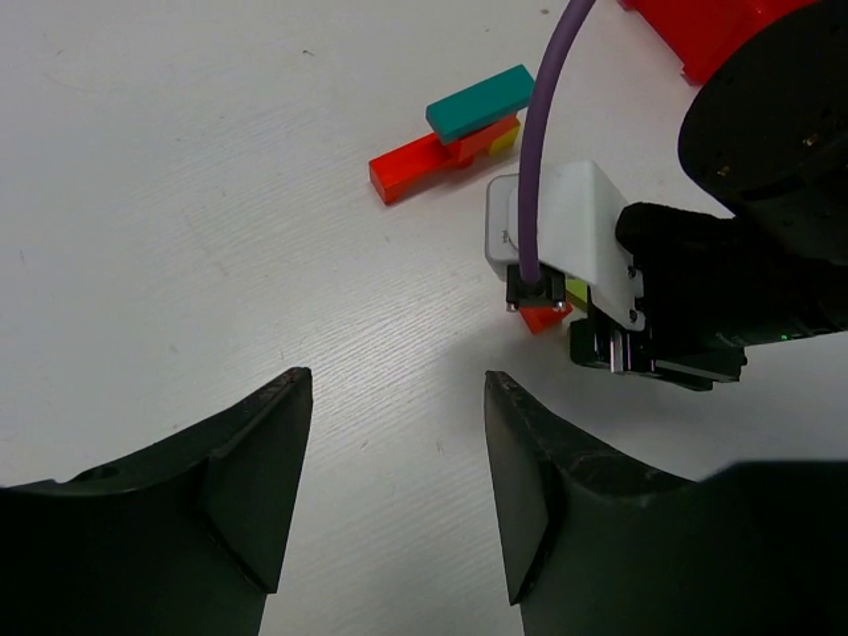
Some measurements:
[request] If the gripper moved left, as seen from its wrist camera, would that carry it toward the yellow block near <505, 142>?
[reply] No.
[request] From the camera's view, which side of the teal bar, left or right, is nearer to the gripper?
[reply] Left.
